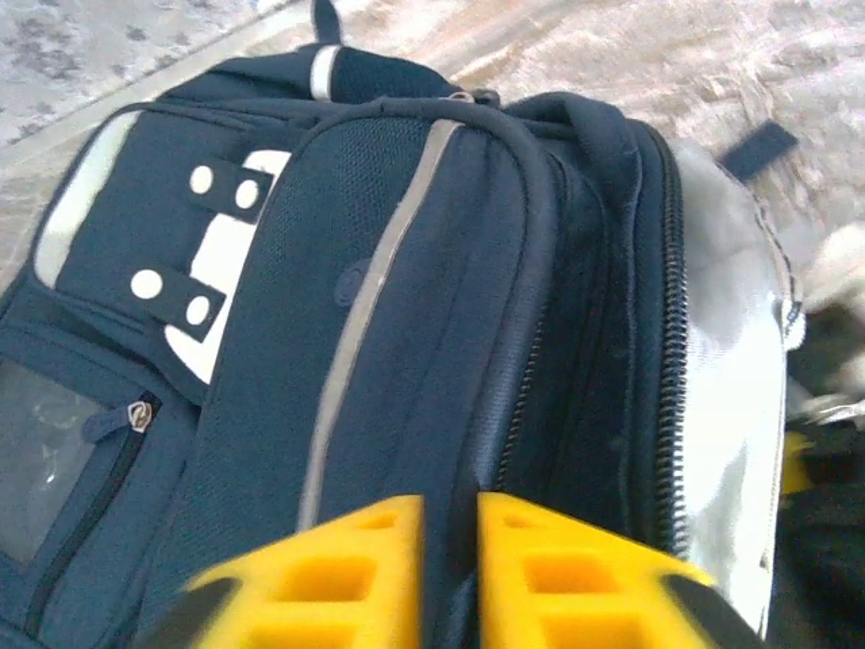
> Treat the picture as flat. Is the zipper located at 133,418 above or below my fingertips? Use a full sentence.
In the picture, the zipper located at 133,418 is above the fingertips.
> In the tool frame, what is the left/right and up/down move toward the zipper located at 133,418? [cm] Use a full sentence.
The in-plane displacement from the gripper axis to the zipper located at 133,418 amounts to 15.0 cm left and 7.8 cm down.
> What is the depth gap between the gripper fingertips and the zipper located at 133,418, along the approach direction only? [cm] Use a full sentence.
Counting only the direction the gripper points, the zipper located at 133,418 is ahead of the jaw tips by 13.9 cm.
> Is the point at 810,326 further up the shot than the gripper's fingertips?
Yes.
